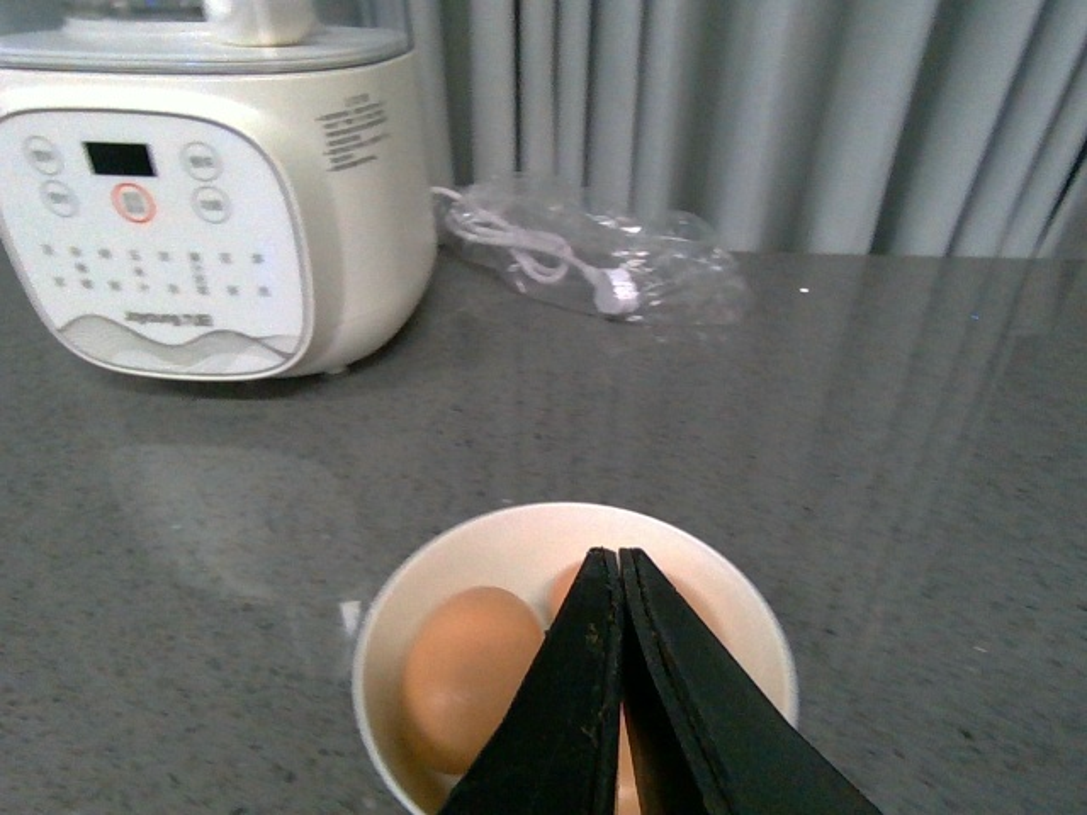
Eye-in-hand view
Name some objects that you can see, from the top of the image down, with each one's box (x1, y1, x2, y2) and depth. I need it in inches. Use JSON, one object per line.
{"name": "white rice cooker", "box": [0, 0, 435, 380], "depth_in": 11.8}
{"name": "white cable in plastic bag", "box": [433, 177, 751, 324], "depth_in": 20.2}
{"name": "white bowl", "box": [353, 503, 798, 815], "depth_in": 9.0}
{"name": "brown egg", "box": [401, 587, 544, 774], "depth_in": 7.3}

